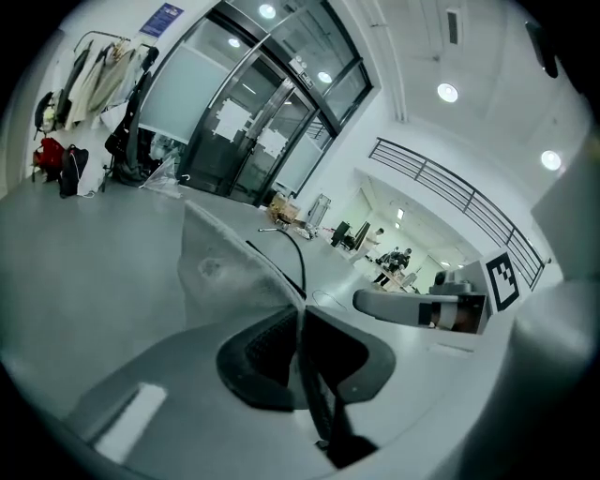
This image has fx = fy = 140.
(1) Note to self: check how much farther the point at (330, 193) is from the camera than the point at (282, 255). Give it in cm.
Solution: 212
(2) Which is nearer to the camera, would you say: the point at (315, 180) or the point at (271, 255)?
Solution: point at (271, 255)
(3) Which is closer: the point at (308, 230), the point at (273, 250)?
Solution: point at (273, 250)
